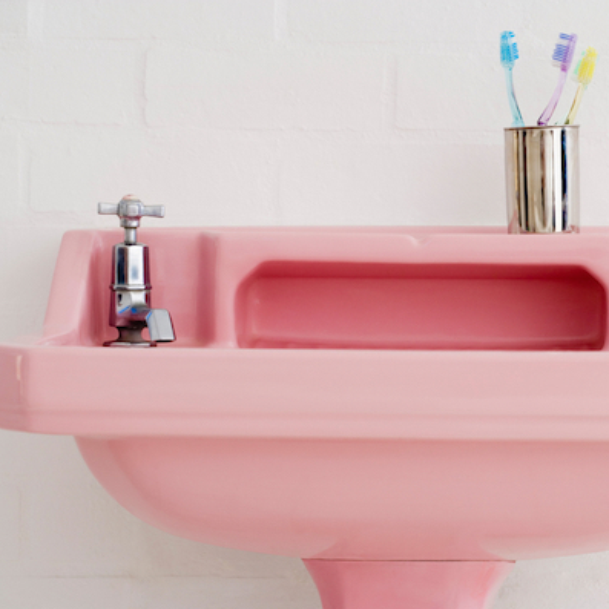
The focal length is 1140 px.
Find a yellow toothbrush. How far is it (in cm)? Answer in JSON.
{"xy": [582, 80], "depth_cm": 106.7}
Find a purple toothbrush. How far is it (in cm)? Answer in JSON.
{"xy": [563, 65], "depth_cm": 107.9}
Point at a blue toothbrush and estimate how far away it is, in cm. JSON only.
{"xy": [508, 83], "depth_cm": 108.5}
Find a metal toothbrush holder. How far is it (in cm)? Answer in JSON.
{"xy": [542, 178], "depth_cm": 105.9}
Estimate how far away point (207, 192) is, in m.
1.166
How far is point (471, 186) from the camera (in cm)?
116.1
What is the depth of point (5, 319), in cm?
117.1
